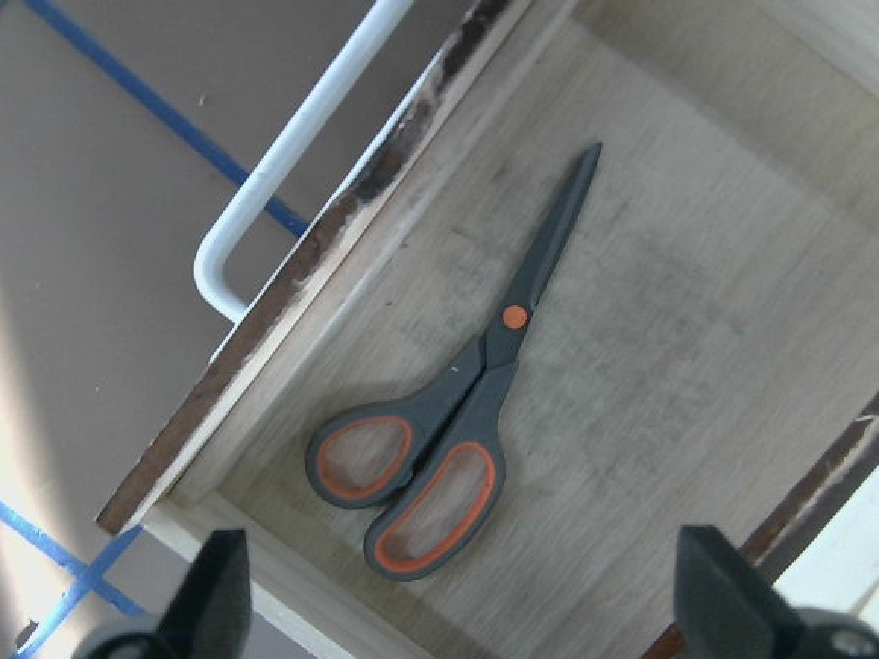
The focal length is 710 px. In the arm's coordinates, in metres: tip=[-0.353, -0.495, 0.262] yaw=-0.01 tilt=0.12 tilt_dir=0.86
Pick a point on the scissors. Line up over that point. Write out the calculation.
Scissors: at (424, 447)
Going straight down, the gripper lands at: (424, 421)
Offset right in the image ≈ -0.001 m
Offset up in the image ≈ -0.011 m
Image right, in the arm's axes = (cos(yaw), sin(yaw)) = (cos(-0.01), sin(-0.01)) = (1.000, -0.010)
Image up, in the arm's axes = (-sin(yaw), cos(yaw)) = (0.010, 1.000)
Move = offset right * image right + offset up * image up = -0.001 * (1.000, -0.010) + (-0.011) * (0.010, 1.000) = (-0.001, -0.011) m
Goal = tip + move = (-0.353, -0.495) + (-0.001, -0.011) = (-0.354, -0.506) m
Distance to move = sqrt((-0.001)^2 + (-0.011)^2) = 0.011 m
Lined up to begin with (within 0.02 m)? 0.011 < 0.02, so yes
